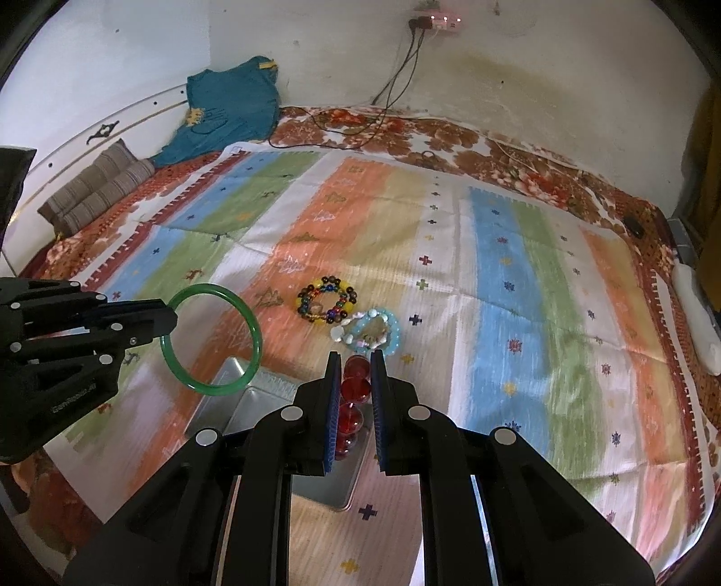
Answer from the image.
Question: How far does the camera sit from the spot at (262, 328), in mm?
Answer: 319 mm

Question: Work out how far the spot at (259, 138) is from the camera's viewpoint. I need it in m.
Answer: 0.74 m

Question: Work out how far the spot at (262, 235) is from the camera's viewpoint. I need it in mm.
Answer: 433 mm

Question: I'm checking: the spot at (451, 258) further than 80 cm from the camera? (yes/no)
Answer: No

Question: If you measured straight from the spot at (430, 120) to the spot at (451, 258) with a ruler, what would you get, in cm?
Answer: 65 cm

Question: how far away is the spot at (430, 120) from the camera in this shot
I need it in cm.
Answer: 78 cm

